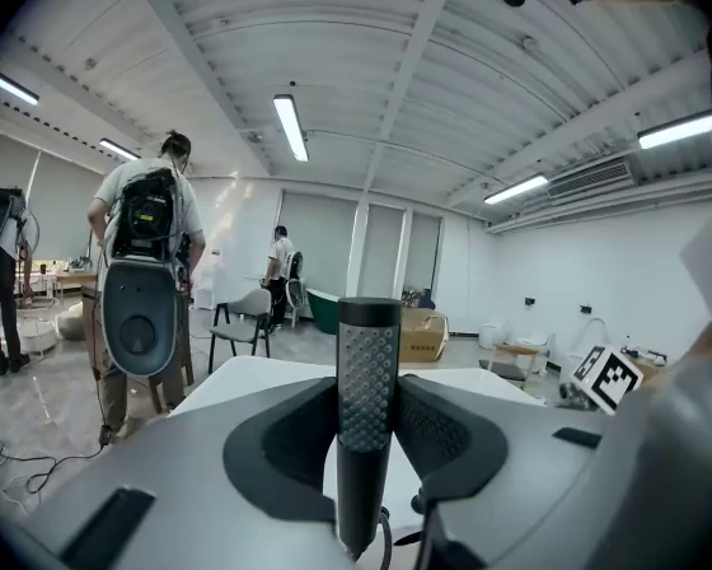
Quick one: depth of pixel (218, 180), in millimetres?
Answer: 3160 mm
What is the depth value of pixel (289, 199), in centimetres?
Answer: 350.3 cm
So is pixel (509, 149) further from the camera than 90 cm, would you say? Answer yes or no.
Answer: yes
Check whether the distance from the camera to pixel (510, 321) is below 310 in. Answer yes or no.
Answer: yes
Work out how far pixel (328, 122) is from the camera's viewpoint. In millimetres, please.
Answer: 1939 mm
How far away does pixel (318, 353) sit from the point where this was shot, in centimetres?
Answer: 230.4 cm
